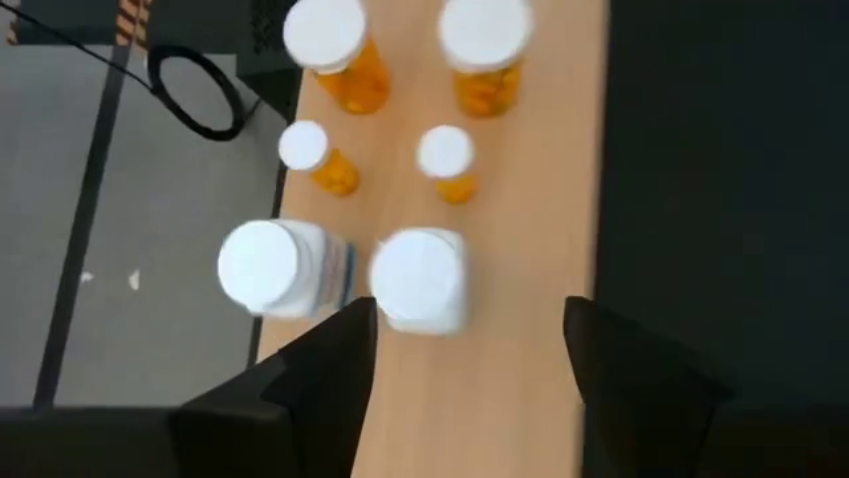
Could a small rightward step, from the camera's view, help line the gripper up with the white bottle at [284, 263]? No
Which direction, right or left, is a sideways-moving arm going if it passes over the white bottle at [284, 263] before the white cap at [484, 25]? Right
